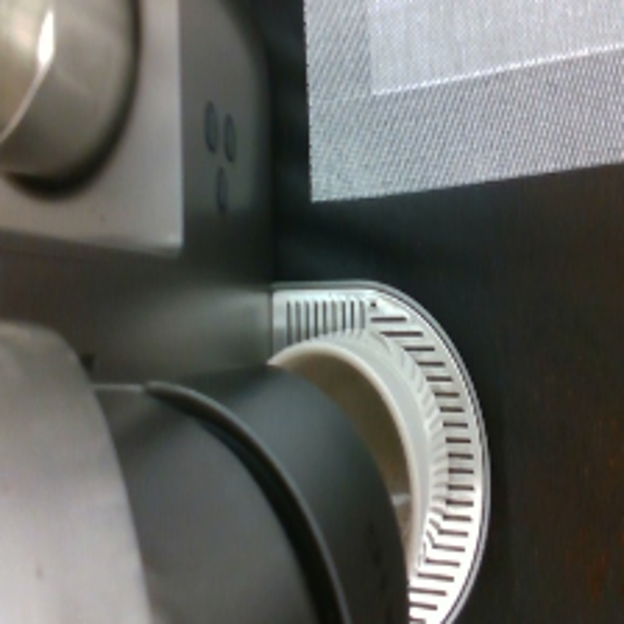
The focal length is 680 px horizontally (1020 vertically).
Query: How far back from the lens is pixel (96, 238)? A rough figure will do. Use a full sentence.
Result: Seen from the camera, pixel (96, 238) lies at a depth of 32 cm.
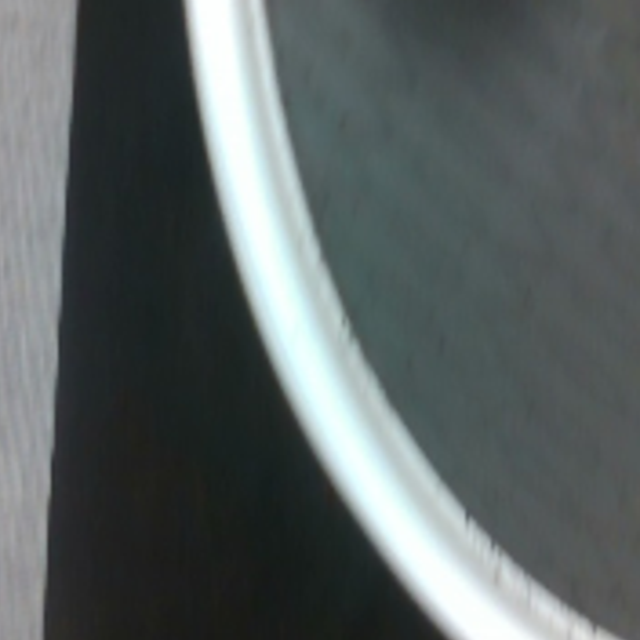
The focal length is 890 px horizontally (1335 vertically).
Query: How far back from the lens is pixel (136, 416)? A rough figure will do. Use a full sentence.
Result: Seen from the camera, pixel (136, 416) lies at a depth of 39 cm.
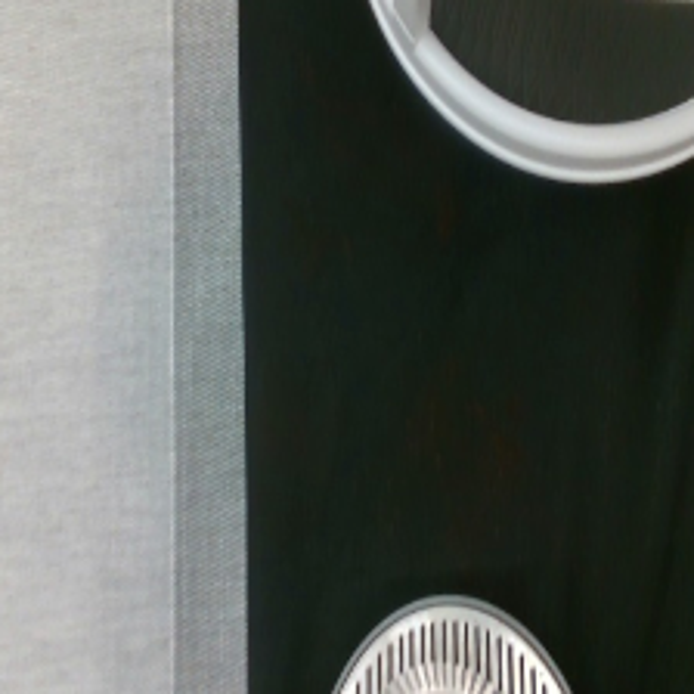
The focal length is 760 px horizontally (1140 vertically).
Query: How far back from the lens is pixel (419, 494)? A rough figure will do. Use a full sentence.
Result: Seen from the camera, pixel (419, 494) lies at a depth of 43 cm.
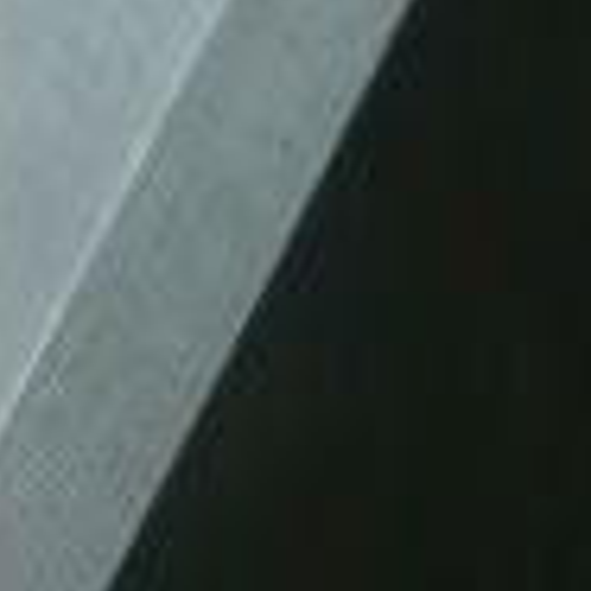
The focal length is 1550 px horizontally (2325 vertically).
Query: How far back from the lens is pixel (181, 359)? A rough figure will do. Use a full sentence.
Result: Seen from the camera, pixel (181, 359) lies at a depth of 44 cm.
